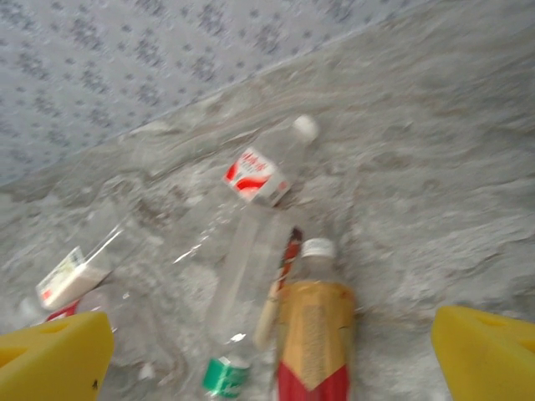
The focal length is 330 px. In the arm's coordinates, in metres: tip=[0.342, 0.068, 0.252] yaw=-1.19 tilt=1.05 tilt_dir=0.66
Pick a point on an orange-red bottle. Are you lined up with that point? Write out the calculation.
Orange-red bottle: at (316, 326)
Going straight down, the gripper lands at: (389, 369)
Error right in the image ≈ -0.041 m
Error up in the image ≈ 0.029 m
Image right, in the arm's axes = (cos(yaw), sin(yaw)) = (cos(-1.19), sin(-1.19)) = (0.372, -0.928)
Image up, in the arm's axes = (-sin(yaw), cos(yaw)) = (0.928, 0.372)
Move = error right * image right + error up * image up = -0.041 * (0.372, -0.928) + 0.029 * (0.928, 0.372) = (0.012, 0.049) m
Goal = tip + move = (0.342, 0.068) + (0.012, 0.049) = (0.354, 0.117) m
Length of the move = sqrt(0.012^2 + 0.049^2) = 0.050 m
Lined up (within 0.02 m)? 0.050 >= 0.02, so no
